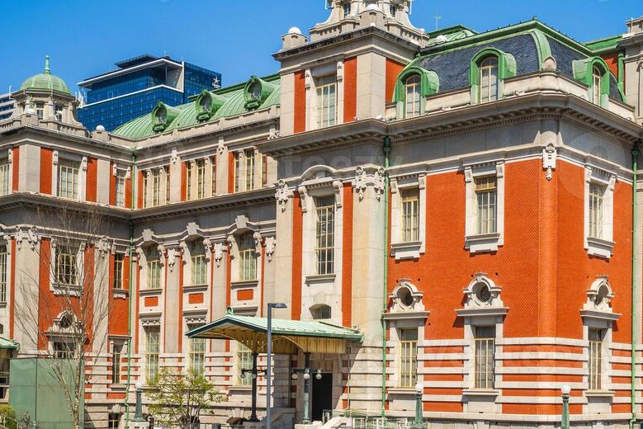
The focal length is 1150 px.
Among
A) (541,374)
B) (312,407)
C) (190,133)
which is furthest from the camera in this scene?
(190,133)

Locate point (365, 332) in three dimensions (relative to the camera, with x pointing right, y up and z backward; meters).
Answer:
(1.83, -4.94, -47.89)

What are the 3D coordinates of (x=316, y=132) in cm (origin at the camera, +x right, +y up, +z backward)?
(-21, 358, -5005)

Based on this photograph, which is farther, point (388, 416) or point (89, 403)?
point (89, 403)

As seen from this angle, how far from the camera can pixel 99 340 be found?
6782 centimetres

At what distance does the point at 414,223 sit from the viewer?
158 ft

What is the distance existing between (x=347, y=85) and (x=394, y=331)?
35.6ft

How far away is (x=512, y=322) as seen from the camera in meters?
43.3

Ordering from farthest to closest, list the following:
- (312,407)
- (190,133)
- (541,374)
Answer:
(190,133) > (312,407) > (541,374)

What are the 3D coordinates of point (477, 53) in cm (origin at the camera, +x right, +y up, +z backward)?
(633, 657, -4612)

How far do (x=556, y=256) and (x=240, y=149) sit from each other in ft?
80.4

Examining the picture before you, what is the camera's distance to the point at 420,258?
155ft

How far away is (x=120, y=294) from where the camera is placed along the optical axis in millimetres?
68487

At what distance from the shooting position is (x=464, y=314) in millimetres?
45007

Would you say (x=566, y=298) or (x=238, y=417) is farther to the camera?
(x=238, y=417)

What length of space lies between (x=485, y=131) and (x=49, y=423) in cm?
2964

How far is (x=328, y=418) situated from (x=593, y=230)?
533 inches

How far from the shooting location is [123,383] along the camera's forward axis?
68.4 meters

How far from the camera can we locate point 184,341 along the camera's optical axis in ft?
213

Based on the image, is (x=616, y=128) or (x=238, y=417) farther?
(x=238, y=417)

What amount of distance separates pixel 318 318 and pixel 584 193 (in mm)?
13163

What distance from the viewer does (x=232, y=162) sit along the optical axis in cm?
6324

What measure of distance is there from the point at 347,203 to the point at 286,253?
3959mm
